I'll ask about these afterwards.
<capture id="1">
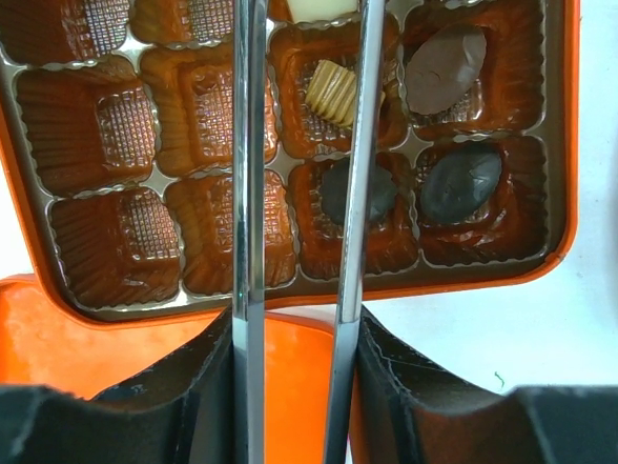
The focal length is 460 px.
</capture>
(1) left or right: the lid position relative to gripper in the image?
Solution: left
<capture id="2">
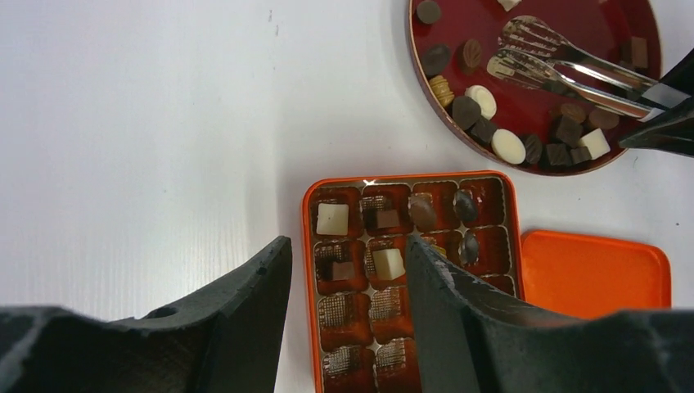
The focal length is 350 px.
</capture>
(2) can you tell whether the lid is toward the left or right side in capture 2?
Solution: right
